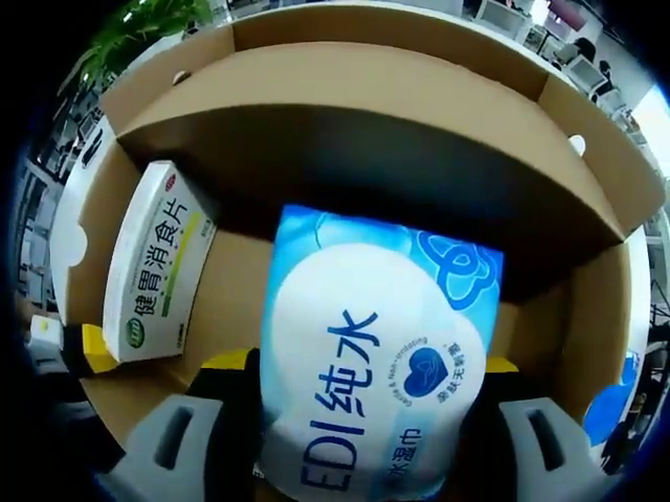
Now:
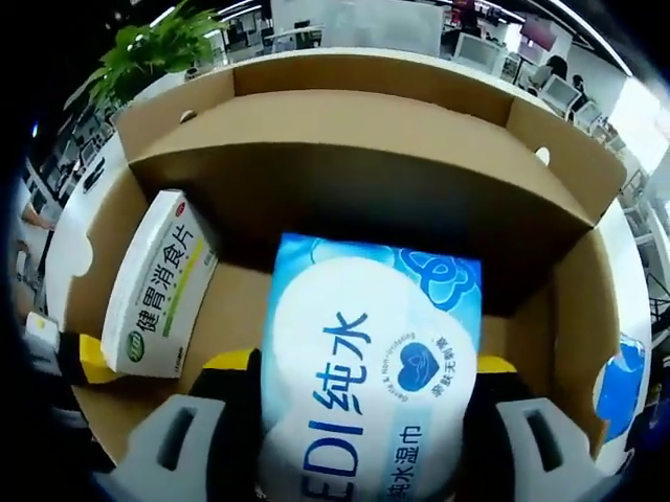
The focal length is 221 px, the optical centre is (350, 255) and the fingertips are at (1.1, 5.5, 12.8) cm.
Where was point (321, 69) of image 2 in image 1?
[330, 20]
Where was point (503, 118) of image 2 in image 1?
[534, 92]
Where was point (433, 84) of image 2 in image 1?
[455, 42]
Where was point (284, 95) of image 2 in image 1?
[287, 48]
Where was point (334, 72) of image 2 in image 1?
[344, 23]
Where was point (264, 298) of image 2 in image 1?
[264, 279]
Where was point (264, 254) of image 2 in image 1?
[265, 219]
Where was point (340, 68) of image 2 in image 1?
[351, 19]
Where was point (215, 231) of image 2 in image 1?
[211, 199]
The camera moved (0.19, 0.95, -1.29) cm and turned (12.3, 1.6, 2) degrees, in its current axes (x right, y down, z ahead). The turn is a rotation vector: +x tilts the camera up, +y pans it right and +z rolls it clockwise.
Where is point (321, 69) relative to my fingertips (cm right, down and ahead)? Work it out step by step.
In image 1: (330, 20)
Lens distortion: too large to triangulate
Estimated depth ≈ 15.3 cm
Right of the camera ≈ -2.7 cm
Down from the camera ≈ -17.8 cm
From the fingertips = (right, down, depth) − fingertips = (-2.7, -17.8, 15.3) − (1.1, 5.5, 12.8) = (-3.8, -23.3, 2.5) cm
If I closed now, would that point be between the fingertips? no
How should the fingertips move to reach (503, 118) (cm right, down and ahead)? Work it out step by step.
In image 1: (534, 92)
Lens distortion: too large to triangulate
Estimated depth ≈ 14.3 cm
Right of the camera ≈ 14.7 cm
Down from the camera ≈ -13.2 cm
From the fingertips = (right, down, depth) − fingertips = (14.7, -13.2, 14.3) − (1.1, 5.5, 12.8) = (13.6, -18.7, 1.5) cm
If I closed now, would that point be between the fingertips? no
